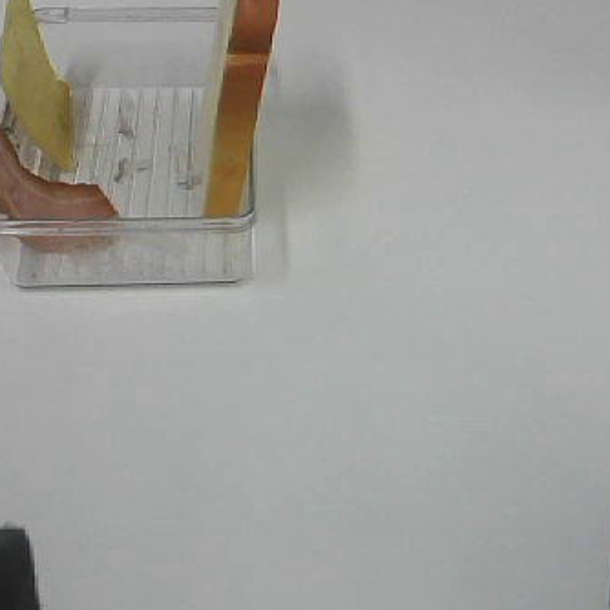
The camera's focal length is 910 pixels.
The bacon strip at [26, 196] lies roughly 37.0cm from the fingertips.
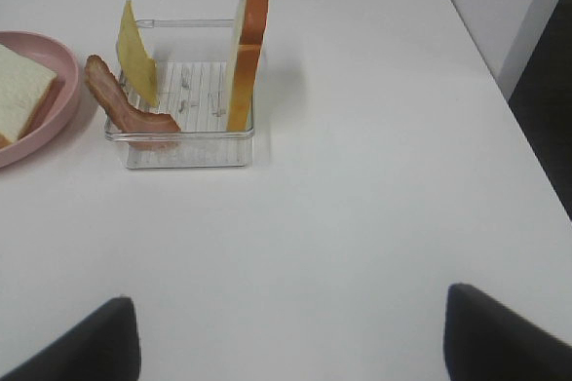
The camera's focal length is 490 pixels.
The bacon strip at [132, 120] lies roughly 37.0cm from the fingertips.
